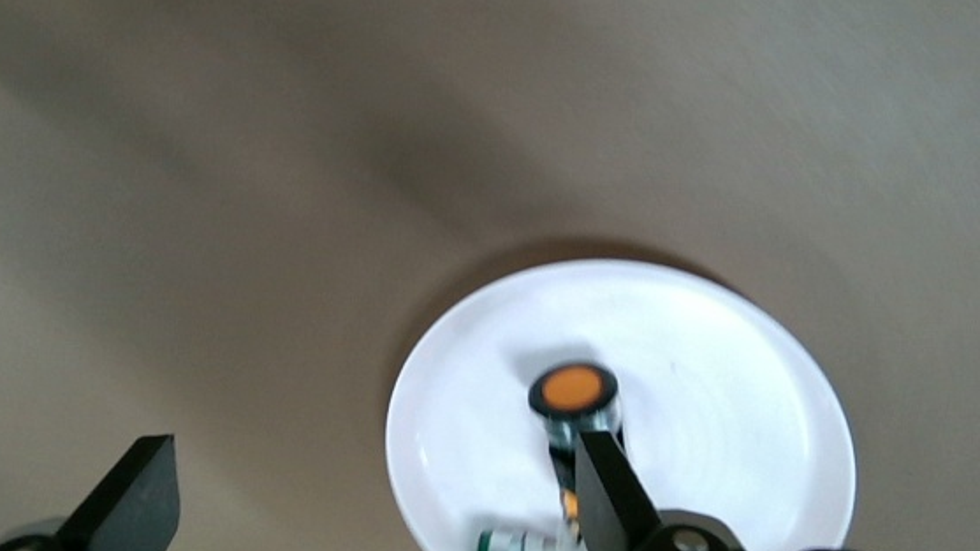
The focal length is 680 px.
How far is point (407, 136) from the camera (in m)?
0.28
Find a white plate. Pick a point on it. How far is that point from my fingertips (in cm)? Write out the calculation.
Where the fingertips would meet: at (376, 444), depth ≈ 16.4 cm
White plate: at (736, 426), depth ≈ 27.0 cm
Forward = object depth - fingertip depth = 27.0 - 16.4 = 10.6 cm
Right of the fingertips ≈ 13.6 cm
Down from the fingertips ≈ 3.2 cm
Distance = √(forward² + right² + down²) = √(10.6² + 13.6² + 3.2²) = 17.5 cm
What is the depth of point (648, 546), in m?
0.10
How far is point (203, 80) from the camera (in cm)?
29.1
